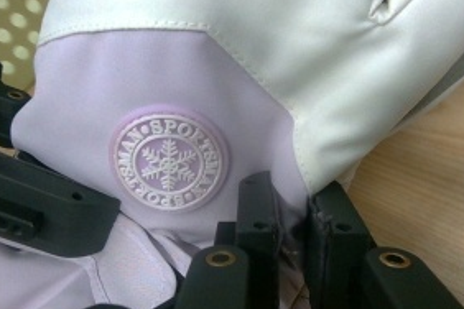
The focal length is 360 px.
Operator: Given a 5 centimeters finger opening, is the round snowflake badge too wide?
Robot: Nope.
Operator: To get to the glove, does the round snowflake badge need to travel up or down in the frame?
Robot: Up.
